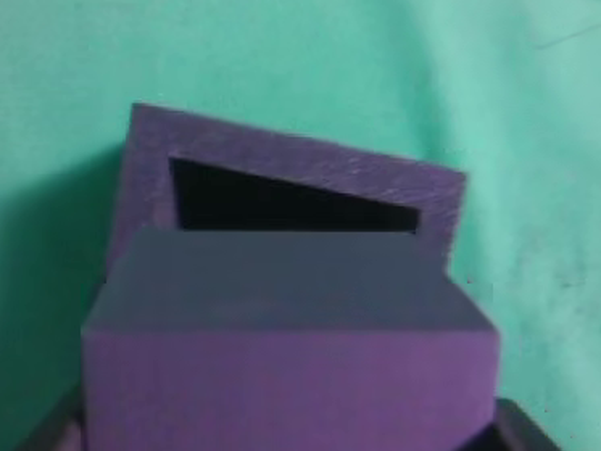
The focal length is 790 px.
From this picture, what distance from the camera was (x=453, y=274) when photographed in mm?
269

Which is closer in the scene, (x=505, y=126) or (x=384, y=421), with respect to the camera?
(x=384, y=421)

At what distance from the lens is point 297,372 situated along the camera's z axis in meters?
0.106

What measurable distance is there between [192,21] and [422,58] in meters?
0.077

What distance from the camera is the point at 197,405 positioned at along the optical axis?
0.105m

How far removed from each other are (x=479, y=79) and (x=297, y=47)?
61mm

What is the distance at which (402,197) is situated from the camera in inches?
7.17

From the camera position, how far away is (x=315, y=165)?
183mm

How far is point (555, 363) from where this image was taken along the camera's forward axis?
0.895 ft

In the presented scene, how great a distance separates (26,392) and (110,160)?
8.7 centimetres

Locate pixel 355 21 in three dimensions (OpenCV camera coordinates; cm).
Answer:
(1.8, -6.7, 26.1)

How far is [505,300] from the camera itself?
0.888ft

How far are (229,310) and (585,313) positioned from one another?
0.632ft

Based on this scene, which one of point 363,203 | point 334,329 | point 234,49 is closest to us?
point 334,329

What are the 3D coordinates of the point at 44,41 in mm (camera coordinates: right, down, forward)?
(-85, -61, 263)

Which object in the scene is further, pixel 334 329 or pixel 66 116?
pixel 66 116

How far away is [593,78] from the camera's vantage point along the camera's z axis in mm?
263

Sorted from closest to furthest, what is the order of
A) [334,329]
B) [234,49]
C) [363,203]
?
[334,329] < [363,203] < [234,49]

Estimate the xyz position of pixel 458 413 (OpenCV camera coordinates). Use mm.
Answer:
(22, 26, 109)

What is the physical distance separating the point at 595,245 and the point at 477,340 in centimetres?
17.8

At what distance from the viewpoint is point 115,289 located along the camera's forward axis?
12.0 cm

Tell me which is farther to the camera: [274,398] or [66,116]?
[66,116]
